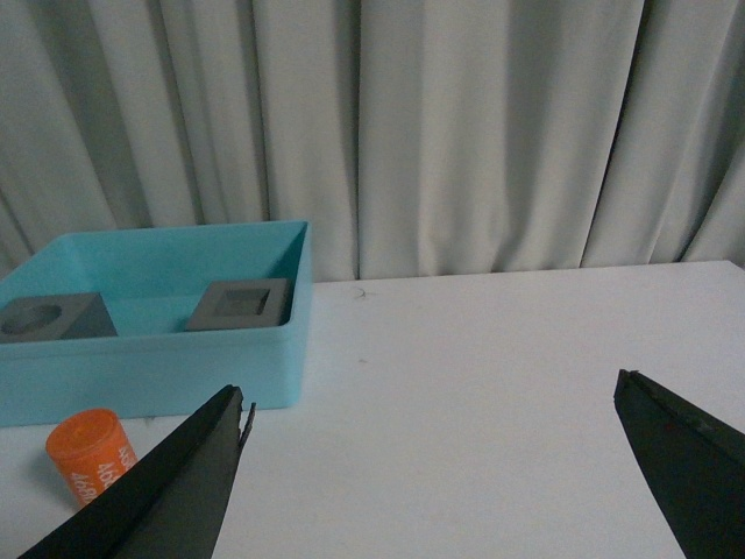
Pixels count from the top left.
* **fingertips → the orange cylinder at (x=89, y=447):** 308 mm
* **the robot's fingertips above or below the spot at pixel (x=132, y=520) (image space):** above
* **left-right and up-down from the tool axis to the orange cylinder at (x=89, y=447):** left 203 mm, then down 184 mm
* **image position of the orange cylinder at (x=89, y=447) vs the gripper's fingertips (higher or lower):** lower
